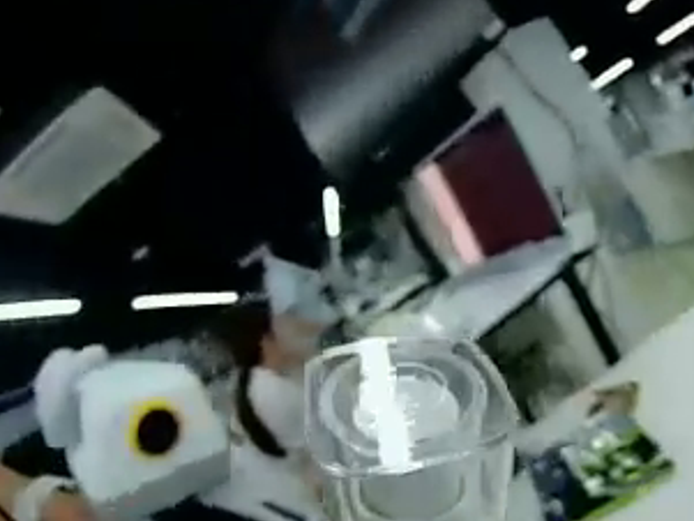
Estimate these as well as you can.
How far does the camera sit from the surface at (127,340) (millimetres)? 4195 millimetres
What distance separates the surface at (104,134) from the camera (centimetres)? 245.3 centimetres
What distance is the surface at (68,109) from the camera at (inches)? 81.8 inches
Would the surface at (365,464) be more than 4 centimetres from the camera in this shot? Yes
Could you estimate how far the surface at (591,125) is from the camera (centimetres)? 390.2 centimetres
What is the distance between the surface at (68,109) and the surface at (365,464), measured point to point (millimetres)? 2586 millimetres
